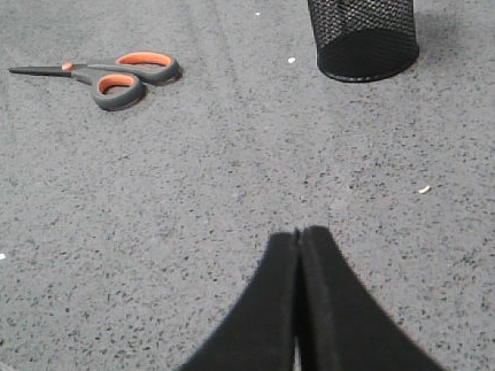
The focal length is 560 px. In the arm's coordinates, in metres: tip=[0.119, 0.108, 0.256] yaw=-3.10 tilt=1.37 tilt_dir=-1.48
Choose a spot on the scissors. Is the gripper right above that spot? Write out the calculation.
Scissors: pixel (126, 72)
Going straight down, the gripper lands: below the picture
Offset right in the picture ≈ -0.176 m
Offset up in the picture ≈ 0.359 m
Picture right, in the arm's axes = (cos(yaw), sin(yaw)) = (cos(-3.10), sin(-3.10)) = (-0.999, -0.042)
Picture up, in the arm's axes = (-sin(yaw), cos(yaw)) = (0.042, -0.999)
Move = offset right × picture right + offset up × picture up = -0.176 × (-0.999, -0.042) + 0.359 × (0.042, -0.999) = (0.191, -0.351) m
Goal = tip + move = (0.119, 0.108) + (0.191, -0.351) = (0.310, -0.243) m
Length of the move = √(0.191² + (-0.351)²) = 0.400 m
Lined up (within 0.02 m)? 0.400 ≥ 0.02, so no
